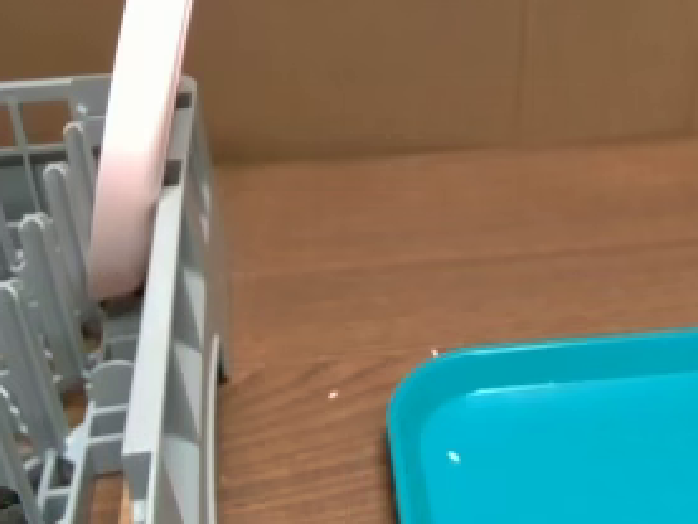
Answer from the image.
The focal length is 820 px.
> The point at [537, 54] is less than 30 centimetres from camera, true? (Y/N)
N
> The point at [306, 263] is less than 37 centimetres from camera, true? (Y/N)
N
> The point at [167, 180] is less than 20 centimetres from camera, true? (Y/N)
N
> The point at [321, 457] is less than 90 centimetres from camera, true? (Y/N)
Y
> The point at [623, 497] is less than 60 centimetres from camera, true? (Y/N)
Y
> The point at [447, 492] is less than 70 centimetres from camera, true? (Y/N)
Y
